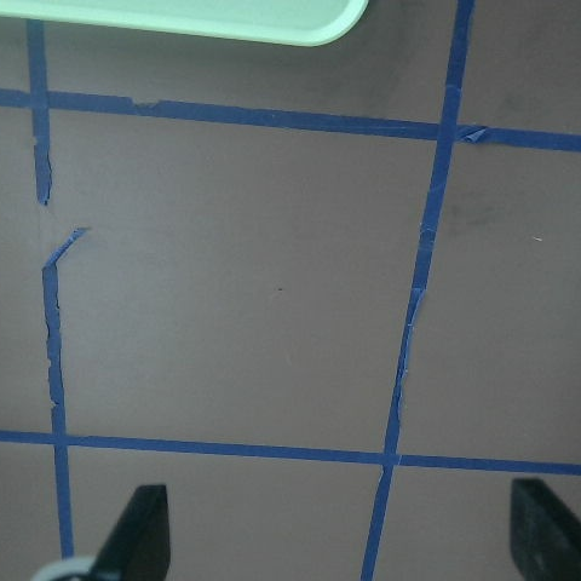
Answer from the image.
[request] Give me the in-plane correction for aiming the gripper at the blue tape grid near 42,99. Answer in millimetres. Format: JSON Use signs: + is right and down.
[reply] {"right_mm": -162, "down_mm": -153}
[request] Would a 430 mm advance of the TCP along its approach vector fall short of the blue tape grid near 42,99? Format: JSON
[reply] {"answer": false}
